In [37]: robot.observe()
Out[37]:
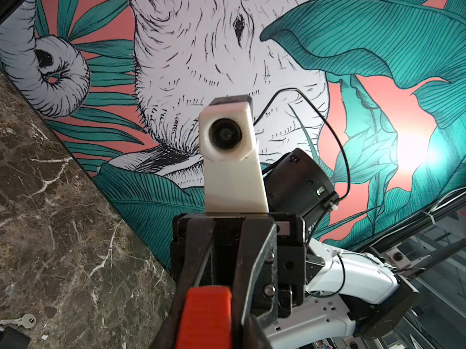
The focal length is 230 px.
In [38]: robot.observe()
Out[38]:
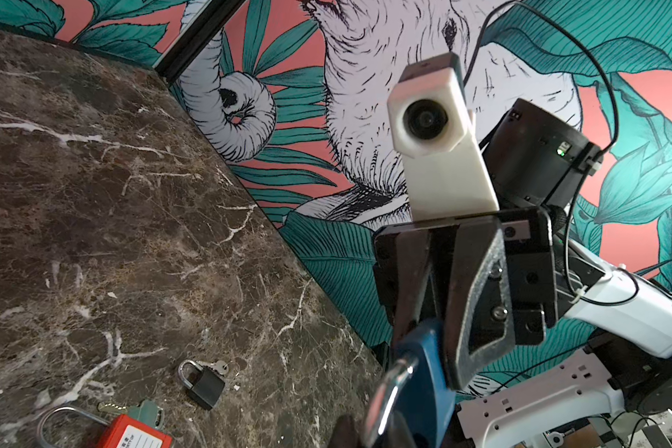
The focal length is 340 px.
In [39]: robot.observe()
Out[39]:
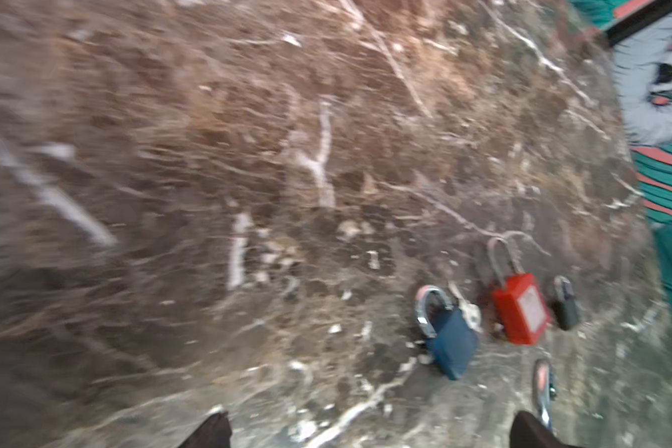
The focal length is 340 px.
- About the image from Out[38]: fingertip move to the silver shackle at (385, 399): 0.006 m right, 0.012 m up and 0.000 m forward
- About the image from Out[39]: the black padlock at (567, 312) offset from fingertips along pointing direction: 0.209 m
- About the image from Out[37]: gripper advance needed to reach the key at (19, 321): 0.121 m
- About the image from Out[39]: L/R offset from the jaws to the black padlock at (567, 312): 0.207 m right
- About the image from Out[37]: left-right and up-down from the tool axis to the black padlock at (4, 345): 0.207 m left and 0.147 m down
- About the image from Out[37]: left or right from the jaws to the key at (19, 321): Left
